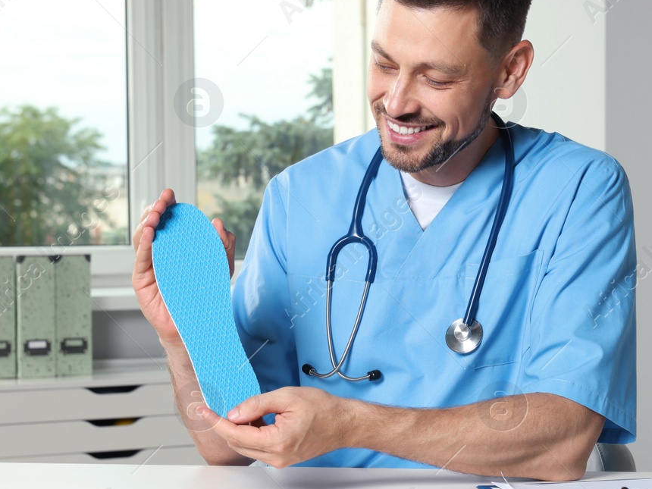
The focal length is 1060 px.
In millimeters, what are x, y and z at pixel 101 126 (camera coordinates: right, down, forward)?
(-691, -364, 3287)

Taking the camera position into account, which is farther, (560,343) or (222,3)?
(222,3)

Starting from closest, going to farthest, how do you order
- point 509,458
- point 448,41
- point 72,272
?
point 509,458
point 448,41
point 72,272

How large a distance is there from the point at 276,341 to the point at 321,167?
268mm

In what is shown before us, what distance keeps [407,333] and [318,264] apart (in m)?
0.17

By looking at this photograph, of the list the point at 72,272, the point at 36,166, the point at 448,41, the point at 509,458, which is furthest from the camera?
the point at 36,166

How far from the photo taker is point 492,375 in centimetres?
142

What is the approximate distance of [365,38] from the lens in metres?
3.54

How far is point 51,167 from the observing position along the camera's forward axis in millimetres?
3238

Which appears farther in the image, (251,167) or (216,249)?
(251,167)

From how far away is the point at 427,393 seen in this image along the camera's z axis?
141 cm

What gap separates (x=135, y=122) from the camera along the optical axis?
3.31 meters

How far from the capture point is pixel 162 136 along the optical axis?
335 cm

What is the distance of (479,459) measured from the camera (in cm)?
118

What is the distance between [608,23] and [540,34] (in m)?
0.27

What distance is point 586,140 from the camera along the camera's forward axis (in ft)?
9.36

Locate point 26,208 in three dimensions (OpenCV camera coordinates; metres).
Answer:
(-0.90, -0.11, 3.22)

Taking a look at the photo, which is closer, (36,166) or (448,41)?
(448,41)

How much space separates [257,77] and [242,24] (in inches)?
6.8

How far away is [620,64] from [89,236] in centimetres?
166

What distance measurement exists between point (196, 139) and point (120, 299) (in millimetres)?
657

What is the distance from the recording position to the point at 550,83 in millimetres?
2991

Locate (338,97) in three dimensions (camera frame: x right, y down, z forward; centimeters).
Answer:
(4, -49, 354)
